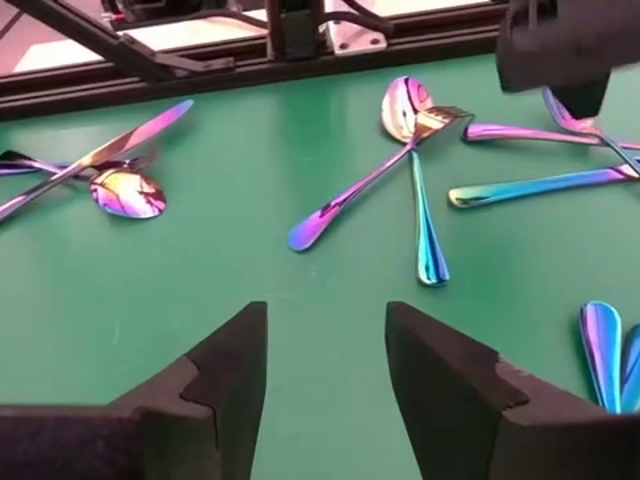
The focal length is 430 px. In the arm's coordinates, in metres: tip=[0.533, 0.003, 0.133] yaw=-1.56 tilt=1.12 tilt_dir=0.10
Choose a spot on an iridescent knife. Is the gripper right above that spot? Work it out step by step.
Iridescent knife: pixel (123, 147)
Spot straight below the gripper: (354, 463)
Gap right in the picture ≈ -0.172 m
Gap up in the picture ≈ 0.255 m
Picture right, in the arm's axes = (cos(yaw), sin(yaw)) = (cos(-1.56), sin(-1.56)) = (0.011, -1.000)
Picture up, in the arm's axes = (-sin(yaw), cos(yaw)) = (1.000, 0.011)
Move = gap right × picture right + gap up × picture up = -0.172 × (0.011, -1.000) + 0.255 × (1.000, 0.011) = (0.253, 0.175) m
Goal = tip + move = (0.533, 0.003) + (0.253, 0.175) = (0.786, 0.178) m
Distance to move = √(0.253² + 0.175²) = 0.308 m
Lined up (within 0.02 m)? 0.308 ≥ 0.02, so no
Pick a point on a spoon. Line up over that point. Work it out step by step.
Spoon: pixel (408, 100)
Spot straight below the gripper: (354, 463)
Gap right in the picture ≈ 0.072 m
Gap up in the picture ≈ 0.257 m
Picture right, in the arm's axes = (cos(yaw), sin(yaw)) = (cos(-1.56), sin(-1.56)) = (0.011, -1.000)
Picture up, in the arm's axes = (-sin(yaw), cos(yaw)) = (1.000, 0.011)
Move = gap right × picture right + gap up × picture up = 0.072 × (0.011, -1.000) + 0.257 × (1.000, 0.011) = (0.258, -0.069) m
Goal = tip + move = (0.533, 0.003) + (0.258, -0.069) = (0.791, -0.066) m
Distance to move = √(0.258² + (-0.069)²) = 0.267 m
Lined up already (within 0.02 m)? 0.267 ≥ 0.02, so no
